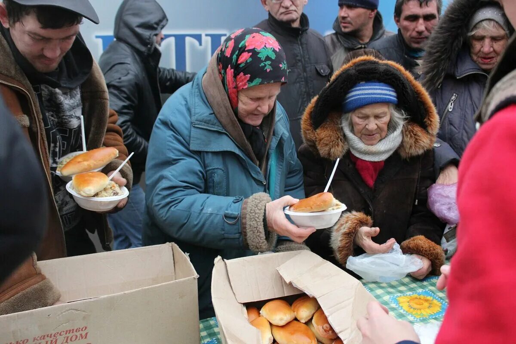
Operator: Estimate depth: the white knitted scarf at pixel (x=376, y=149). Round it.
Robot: 183 cm
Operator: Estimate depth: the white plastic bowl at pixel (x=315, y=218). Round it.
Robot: 144 cm
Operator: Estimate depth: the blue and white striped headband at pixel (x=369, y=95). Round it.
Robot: 182 cm
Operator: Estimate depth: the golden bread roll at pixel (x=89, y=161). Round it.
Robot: 164 cm
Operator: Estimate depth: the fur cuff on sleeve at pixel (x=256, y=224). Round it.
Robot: 148 cm
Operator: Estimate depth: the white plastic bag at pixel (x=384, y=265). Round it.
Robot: 164 cm
